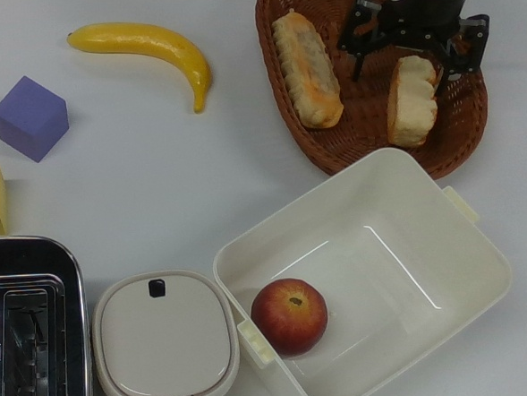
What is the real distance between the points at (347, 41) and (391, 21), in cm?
5.3
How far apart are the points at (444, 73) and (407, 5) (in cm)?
11.8
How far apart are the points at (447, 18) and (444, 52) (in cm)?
5.7
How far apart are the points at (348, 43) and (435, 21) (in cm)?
10.5
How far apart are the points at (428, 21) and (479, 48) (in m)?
0.080
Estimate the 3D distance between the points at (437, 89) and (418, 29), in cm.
9.2
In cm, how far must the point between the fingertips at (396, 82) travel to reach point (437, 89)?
4.6
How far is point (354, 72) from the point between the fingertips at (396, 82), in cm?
5.1
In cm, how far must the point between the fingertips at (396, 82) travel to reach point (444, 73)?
5.8
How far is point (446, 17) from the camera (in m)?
0.797
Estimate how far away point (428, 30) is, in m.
0.835
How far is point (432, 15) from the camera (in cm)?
79.2
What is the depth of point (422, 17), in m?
0.796
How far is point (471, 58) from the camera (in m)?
0.850
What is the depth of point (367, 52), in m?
0.882
